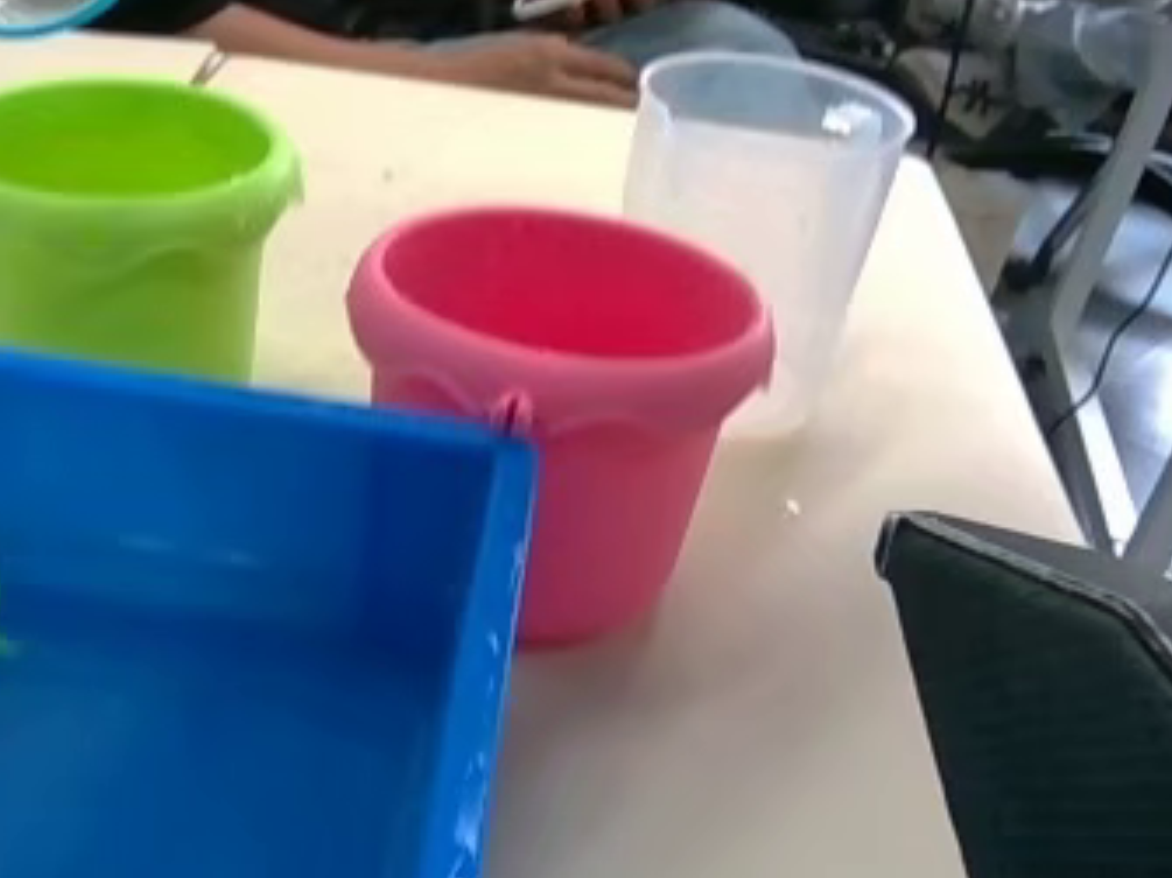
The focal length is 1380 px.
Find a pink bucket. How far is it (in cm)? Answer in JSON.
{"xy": [652, 369], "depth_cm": 31.4}
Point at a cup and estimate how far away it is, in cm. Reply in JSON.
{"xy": [767, 155], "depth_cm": 40.7}
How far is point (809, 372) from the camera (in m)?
0.47
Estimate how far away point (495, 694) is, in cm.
24.4
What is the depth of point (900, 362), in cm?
53.0
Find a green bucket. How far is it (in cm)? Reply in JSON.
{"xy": [106, 211], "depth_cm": 36.1}
